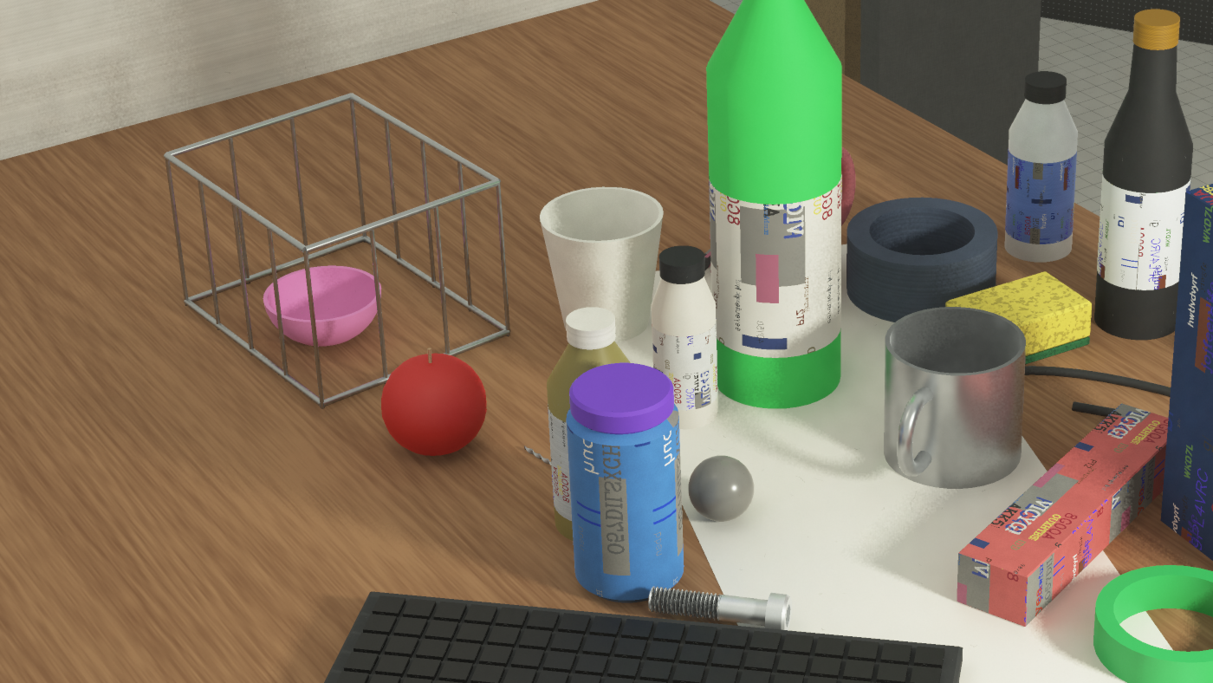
please estimate depth for the jar @ x=625, y=481
A rough figure will do. Use a full sentence.
In this image, the depth of the jar @ x=625, y=481 is roughly 1.5 meters.
3.6 meters: is the bowl @ x=333, y=304 farther than that from the camera?
No.
What is the distance between the camera and the mug @ x=954, y=409? A rough figure will do. Use a full sentence.
From the look of it, the mug @ x=954, y=409 is 1.7 meters from the camera.
Work out how far the spot at pixel x=290, y=331 is from the camera's viewpoint. A rough figure will do. Tell me briefly.
The spot at pixel x=290, y=331 sits 1.9 meters from the camera.
does the spot at pixel x=743, y=81 sit further than 0.8 meters away from the lens
Yes.
